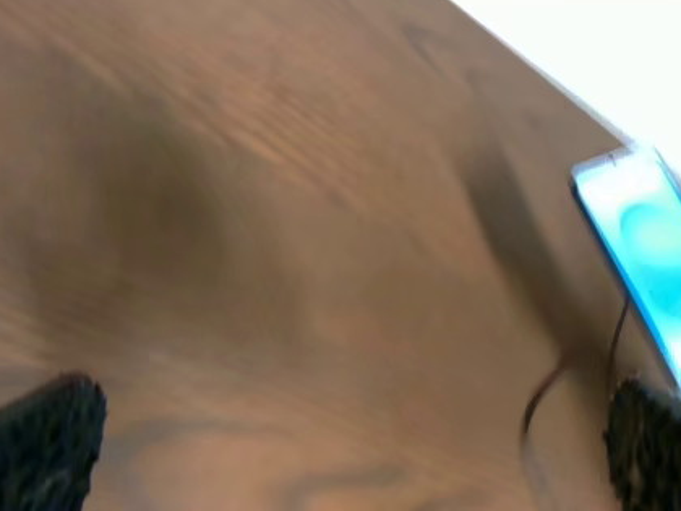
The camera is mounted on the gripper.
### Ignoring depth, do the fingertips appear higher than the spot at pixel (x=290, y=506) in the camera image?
yep

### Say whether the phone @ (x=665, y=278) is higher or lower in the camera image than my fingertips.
higher

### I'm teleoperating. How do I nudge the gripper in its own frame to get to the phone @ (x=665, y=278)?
right: 201 millimeters, down: 114 millimeters, forward: 223 millimeters

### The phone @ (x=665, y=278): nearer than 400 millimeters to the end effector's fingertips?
yep

